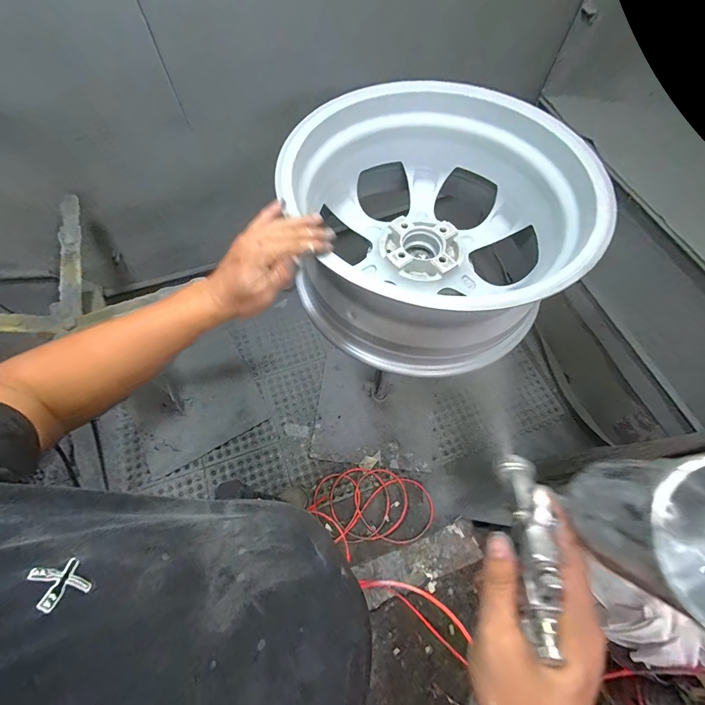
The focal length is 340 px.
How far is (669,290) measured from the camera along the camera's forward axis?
1125mm

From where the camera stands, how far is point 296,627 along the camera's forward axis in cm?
26.5

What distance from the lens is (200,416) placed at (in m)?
1.403

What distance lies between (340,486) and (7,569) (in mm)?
1221

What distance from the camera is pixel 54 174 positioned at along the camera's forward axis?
0.886 m

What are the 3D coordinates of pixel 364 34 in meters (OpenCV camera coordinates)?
(0.032, -0.887, 0.940)

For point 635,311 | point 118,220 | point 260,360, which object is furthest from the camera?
point 260,360

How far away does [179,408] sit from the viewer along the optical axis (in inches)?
55.27

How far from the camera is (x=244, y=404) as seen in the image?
1.437 metres

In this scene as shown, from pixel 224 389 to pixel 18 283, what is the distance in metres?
0.749

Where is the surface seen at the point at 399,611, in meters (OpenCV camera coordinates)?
(0.162, 0.894, 1.164)

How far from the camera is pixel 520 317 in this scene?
0.525m

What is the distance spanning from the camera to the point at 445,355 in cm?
53.1

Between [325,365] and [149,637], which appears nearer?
[149,637]

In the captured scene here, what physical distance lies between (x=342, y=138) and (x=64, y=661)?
0.676 m

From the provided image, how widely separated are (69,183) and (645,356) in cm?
188.3

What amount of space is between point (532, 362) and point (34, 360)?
1648 mm

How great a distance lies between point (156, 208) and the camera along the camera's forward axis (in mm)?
1086

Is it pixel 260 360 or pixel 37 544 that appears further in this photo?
pixel 260 360

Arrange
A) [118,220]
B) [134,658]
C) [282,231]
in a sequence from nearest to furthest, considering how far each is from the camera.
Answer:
[134,658] < [282,231] < [118,220]

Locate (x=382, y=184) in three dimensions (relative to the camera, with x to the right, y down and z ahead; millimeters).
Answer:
(62, -353, 711)

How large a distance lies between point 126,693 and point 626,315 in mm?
1574

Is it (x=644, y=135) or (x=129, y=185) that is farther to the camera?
(x=644, y=135)
